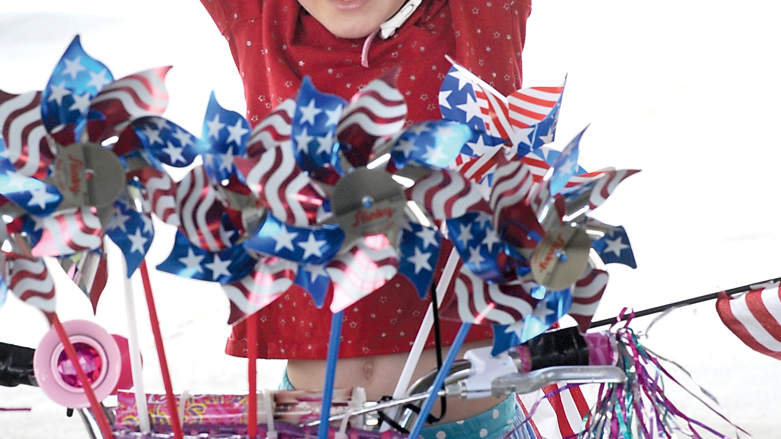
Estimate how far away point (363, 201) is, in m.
1.433
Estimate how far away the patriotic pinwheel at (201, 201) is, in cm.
147.1
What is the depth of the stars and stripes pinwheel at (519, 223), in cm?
150.4
